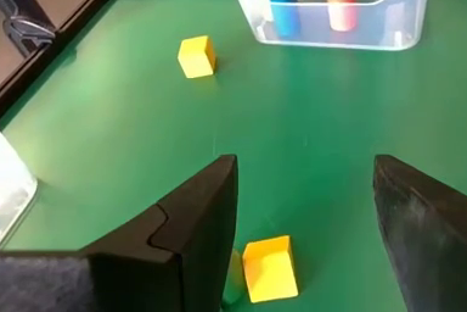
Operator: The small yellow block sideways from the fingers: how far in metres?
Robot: Left: 0.013 metres
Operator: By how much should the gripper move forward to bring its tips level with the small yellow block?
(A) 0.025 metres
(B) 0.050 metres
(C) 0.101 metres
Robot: (C)
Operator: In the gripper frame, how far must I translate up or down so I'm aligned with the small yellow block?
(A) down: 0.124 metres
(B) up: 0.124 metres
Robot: (A)
